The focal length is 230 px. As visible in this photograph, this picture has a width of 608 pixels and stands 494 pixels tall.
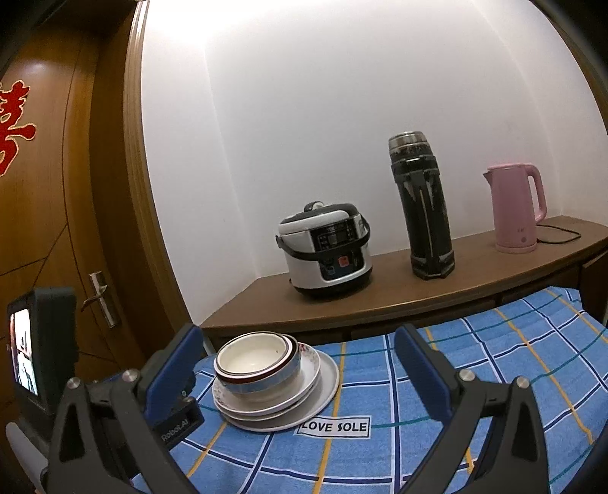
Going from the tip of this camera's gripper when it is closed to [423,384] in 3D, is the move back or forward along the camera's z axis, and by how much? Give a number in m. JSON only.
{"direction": "back", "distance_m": 0.056}

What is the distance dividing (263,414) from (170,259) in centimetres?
41.9

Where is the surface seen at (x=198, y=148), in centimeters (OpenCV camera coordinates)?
(-32.8, -37.0, 66.4)

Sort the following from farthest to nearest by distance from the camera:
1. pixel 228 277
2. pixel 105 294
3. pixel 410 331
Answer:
pixel 228 277 > pixel 105 294 > pixel 410 331

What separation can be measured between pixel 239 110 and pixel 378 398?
992 mm

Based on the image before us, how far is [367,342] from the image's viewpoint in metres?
0.393

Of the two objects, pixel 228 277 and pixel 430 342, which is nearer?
pixel 430 342

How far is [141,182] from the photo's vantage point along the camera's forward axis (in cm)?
43.8

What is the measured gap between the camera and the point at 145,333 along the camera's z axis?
0.517 m

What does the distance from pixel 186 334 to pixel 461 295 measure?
1.515 feet

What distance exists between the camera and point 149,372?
0.222 feet

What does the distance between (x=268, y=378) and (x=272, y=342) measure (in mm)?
86

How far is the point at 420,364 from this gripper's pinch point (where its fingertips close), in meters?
0.071

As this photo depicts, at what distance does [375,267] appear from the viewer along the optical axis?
2.139 feet

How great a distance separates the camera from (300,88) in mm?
693

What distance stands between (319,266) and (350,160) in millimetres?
439

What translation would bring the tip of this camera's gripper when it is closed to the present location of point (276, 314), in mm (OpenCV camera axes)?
(-48, 91, 393)

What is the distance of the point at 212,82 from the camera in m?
0.752

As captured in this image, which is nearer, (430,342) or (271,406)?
(271,406)

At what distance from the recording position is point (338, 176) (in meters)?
0.752

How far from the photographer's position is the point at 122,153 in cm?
39.5

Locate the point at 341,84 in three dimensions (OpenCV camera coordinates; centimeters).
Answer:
(16.2, -62.9, 65.3)

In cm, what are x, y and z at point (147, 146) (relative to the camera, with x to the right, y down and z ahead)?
(-38.2, -28.9, 45.3)

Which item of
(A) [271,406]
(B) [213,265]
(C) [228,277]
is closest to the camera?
(A) [271,406]

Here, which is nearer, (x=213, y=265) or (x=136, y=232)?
(x=136, y=232)

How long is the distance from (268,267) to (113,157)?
67.3 cm

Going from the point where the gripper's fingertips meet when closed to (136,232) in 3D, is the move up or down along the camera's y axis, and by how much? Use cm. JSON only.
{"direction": "up", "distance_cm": 9.7}
